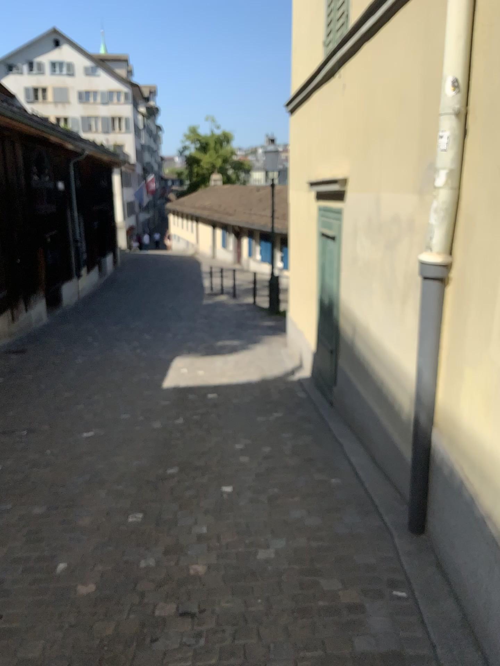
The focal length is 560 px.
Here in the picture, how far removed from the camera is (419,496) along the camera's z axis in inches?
109

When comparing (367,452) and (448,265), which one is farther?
(367,452)

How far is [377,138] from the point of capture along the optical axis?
12.4 feet

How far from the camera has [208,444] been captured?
4516 millimetres

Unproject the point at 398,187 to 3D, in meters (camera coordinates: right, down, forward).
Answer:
(0.86, -0.84, 3.26)

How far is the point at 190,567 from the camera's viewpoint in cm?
268

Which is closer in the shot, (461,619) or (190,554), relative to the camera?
(461,619)

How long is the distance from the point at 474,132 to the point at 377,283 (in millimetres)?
1593

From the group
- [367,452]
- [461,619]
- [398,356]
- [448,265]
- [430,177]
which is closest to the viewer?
[461,619]

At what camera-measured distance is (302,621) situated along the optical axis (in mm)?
2238

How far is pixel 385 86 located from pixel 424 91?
0.81 metres

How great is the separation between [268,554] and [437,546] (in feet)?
2.64

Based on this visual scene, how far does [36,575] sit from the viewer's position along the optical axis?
2705 mm

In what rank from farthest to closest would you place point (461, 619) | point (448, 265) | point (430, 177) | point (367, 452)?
1. point (367, 452)
2. point (430, 177)
3. point (448, 265)
4. point (461, 619)

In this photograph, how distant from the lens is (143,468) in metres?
4.05

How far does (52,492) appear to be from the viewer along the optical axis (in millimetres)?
3734

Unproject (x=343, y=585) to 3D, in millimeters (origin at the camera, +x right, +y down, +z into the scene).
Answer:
(407, 1118, 2463)

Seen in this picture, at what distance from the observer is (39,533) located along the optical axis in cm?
314

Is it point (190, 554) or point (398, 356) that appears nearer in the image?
point (190, 554)

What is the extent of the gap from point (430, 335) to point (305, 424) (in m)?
2.46

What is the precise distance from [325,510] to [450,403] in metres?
1.16

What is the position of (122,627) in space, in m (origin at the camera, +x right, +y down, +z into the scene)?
(-0.52, 1.19, 2.25)

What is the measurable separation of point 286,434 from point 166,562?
211 cm
